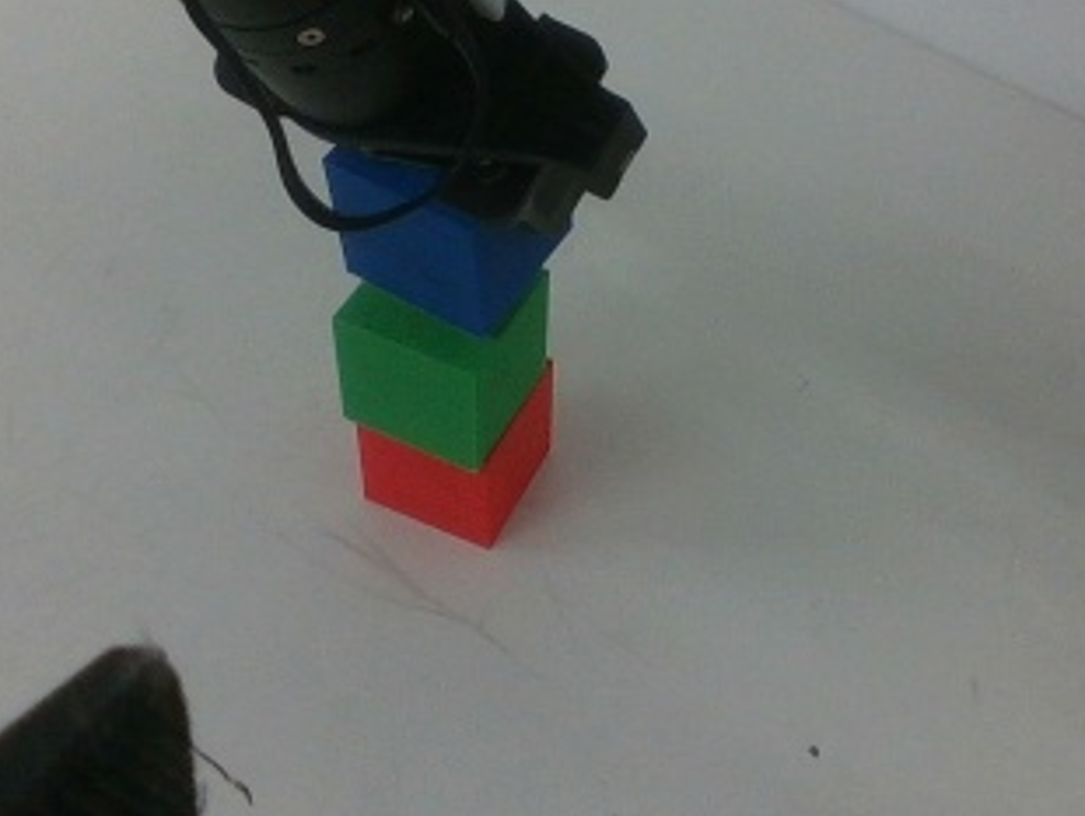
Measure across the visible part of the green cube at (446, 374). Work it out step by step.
True span ≈ 6.5 cm
Edge pixels: (340, 381), (540, 369)
Apparent span = √((540 − 340)² + (381 − 369)²) = 200 px
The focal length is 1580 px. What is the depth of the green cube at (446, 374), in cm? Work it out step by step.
Depth = focal length × true span ÷ apparent span = 1580 × 6.5 ÷ 200 = 51.4 cm
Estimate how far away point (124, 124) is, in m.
0.688
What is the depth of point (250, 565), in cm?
54.9
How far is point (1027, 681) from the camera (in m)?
0.540
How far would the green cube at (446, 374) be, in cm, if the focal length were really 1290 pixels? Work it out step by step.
Depth = focal length × true span ÷ apparent span = 1290 × 6.5 ÷ 200 = 41.9 cm
